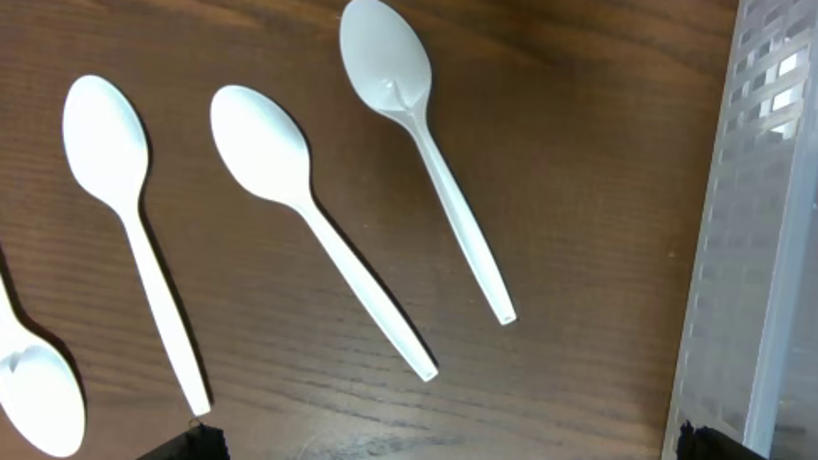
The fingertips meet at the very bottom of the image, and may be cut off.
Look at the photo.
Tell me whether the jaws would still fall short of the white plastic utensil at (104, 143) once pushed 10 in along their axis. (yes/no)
no
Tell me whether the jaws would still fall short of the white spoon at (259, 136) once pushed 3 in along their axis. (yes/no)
yes
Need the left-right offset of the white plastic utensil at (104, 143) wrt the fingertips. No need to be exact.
6 in left
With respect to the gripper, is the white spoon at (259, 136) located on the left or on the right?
left
